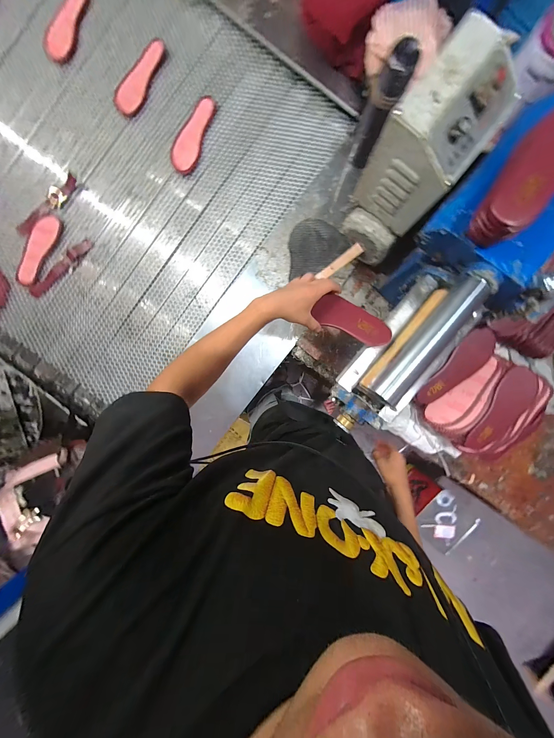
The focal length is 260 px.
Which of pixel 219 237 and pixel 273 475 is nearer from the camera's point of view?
pixel 273 475

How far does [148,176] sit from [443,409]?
107.0cm

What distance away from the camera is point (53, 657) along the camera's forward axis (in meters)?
0.132

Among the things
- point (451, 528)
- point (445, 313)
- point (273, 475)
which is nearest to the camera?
point (273, 475)

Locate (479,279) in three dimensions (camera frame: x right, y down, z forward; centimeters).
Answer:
(33.2, -14.7, 42.3)

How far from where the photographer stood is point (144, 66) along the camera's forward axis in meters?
0.736

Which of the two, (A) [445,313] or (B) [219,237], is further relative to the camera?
(B) [219,237]

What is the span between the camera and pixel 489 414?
62.1cm

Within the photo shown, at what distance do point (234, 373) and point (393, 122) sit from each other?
611 mm

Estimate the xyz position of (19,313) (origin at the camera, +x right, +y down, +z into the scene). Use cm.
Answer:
(-75.3, -16.2, 75.2)

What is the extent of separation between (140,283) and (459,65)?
81.6 cm

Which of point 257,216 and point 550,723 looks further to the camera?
point 550,723

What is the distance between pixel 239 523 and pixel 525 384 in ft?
2.413

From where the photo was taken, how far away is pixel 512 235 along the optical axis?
1.215ft

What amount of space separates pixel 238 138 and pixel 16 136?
0.629 meters

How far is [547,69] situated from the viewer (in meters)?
0.554

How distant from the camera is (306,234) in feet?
2.387

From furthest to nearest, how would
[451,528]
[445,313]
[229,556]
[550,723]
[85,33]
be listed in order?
[550,723] > [451,528] > [85,33] > [445,313] > [229,556]

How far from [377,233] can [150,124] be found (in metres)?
0.744

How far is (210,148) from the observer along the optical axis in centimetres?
76.7

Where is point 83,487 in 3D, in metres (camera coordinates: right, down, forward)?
(-0.163, 0.100, 0.217)

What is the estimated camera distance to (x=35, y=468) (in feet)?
2.040

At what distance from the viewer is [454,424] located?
645 millimetres
